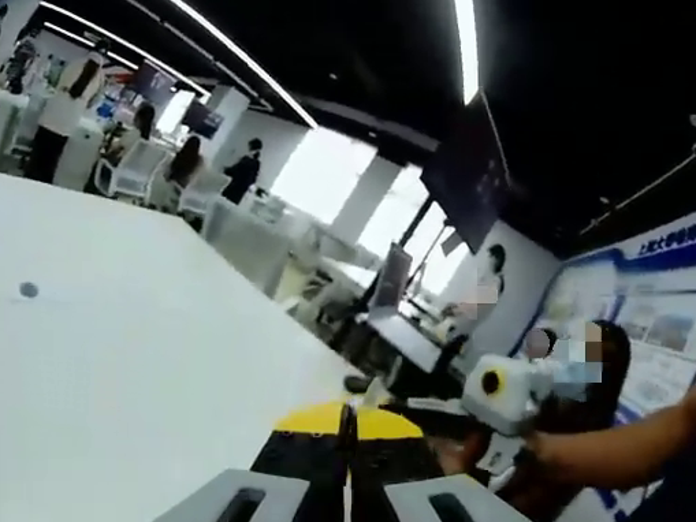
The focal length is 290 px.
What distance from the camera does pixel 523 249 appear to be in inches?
147.39

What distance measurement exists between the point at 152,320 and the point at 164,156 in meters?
2.387

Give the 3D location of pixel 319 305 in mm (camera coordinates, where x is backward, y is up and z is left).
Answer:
(-2135, -331, 214)

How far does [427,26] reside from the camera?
5.886 ft

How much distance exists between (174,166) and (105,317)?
2795 millimetres

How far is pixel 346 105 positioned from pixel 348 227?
1977 mm

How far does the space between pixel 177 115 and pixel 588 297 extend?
272.07 inches

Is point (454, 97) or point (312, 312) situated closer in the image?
point (312, 312)

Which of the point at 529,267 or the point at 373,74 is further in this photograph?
the point at 529,267

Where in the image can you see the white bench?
(103, 350)

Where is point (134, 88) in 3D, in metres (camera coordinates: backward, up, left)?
(-2.016, 1.851, 2.262)

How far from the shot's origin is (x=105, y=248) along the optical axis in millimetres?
490

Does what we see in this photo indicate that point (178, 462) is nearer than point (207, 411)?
Yes

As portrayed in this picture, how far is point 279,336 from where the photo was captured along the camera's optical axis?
0.670m

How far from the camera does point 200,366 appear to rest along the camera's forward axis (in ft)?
1.330

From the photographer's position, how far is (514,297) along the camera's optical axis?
359.9cm

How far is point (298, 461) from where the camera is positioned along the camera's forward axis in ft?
0.213

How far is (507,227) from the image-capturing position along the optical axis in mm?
3896
